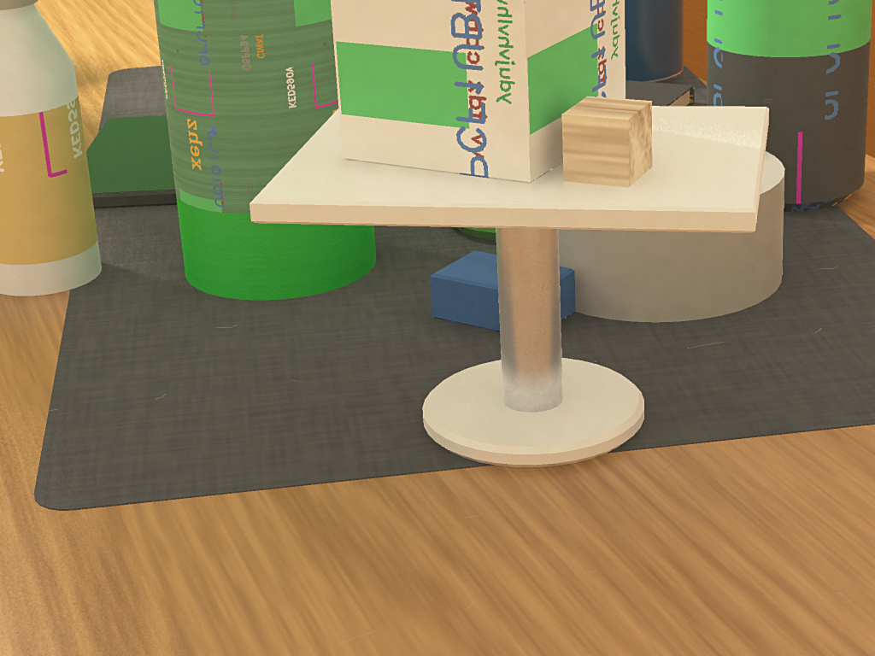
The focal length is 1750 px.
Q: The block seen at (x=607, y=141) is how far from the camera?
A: Around 55.6 cm
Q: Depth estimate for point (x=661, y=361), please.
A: Around 68.2 cm
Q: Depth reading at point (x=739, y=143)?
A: Around 59.6 cm
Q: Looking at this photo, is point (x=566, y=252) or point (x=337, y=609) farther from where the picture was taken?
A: Point (x=566, y=252)
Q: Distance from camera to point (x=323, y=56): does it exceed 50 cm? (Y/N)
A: Y
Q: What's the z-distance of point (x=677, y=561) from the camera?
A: Around 54.3 cm
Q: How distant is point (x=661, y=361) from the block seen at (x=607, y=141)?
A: Around 15.0 cm
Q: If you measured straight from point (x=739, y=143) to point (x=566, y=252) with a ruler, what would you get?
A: Around 14.3 cm
